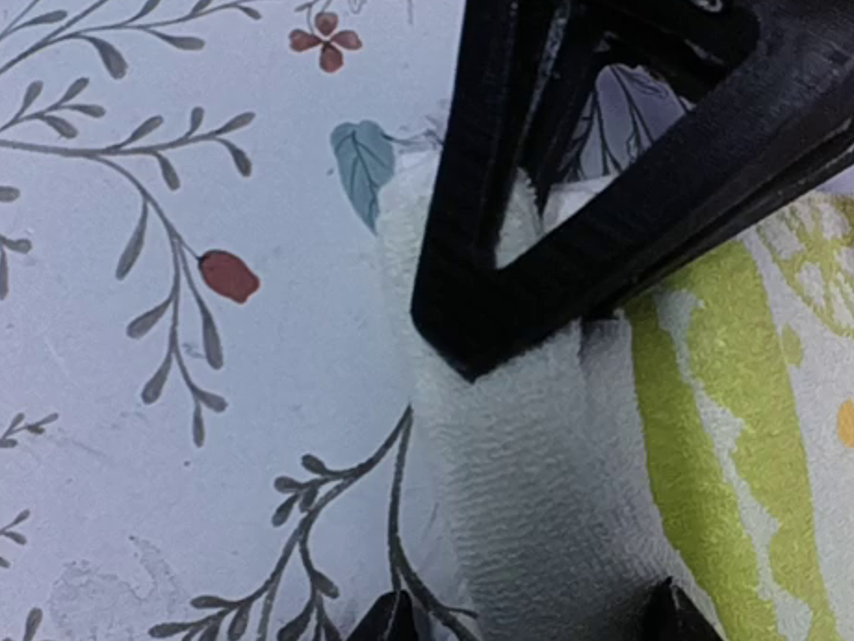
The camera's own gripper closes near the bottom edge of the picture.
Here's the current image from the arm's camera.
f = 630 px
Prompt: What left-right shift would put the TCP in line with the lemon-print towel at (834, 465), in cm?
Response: My estimate is 6.8 centimeters right.

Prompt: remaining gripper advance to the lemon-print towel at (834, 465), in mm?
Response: It's 34 millimeters.

